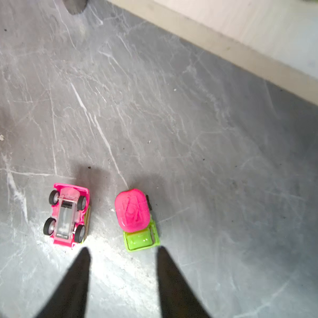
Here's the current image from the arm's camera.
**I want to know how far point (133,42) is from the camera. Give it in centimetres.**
about 17.4 cm

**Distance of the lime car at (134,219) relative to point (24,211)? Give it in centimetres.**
about 11.7 cm

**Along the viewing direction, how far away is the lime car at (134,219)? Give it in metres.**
about 0.135 m

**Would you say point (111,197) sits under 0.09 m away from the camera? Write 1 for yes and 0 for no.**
0

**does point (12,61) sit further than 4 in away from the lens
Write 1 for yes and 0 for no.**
1

